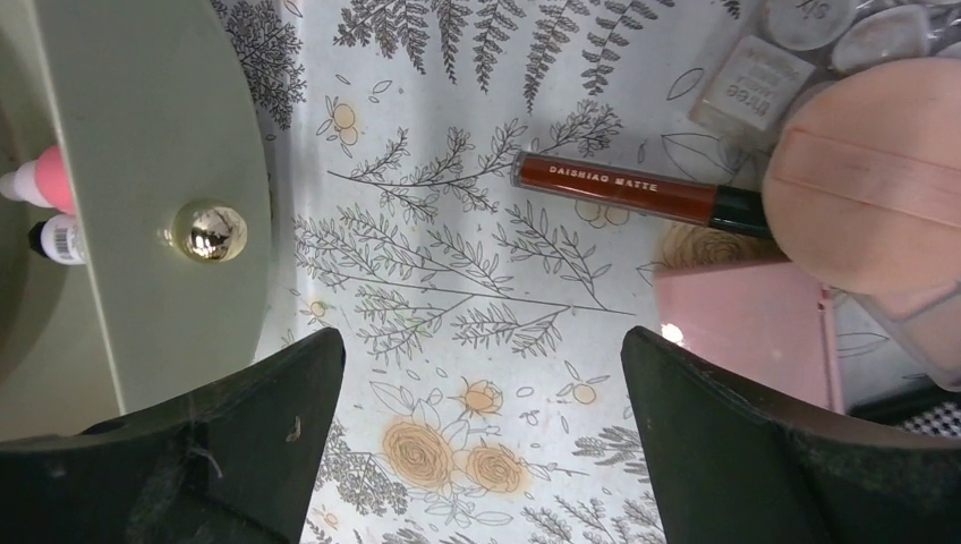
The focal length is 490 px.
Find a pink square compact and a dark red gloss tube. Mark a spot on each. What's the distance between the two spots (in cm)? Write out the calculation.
Pink square compact: pixel (746, 312), depth ≈ 15.7 cm
Dark red gloss tube: pixel (719, 206), depth ≈ 14.9 cm
Gap in the image plane ≈ 3.5 cm
Depth gap = 15.7 − 14.9 = 0.8 cm
Distance = √(gap in the image plane² + depth gap²) = √(3.5² + 0.8²) = 3.6 cm
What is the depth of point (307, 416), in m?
0.119
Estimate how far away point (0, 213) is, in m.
0.239
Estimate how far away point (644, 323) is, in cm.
18.2
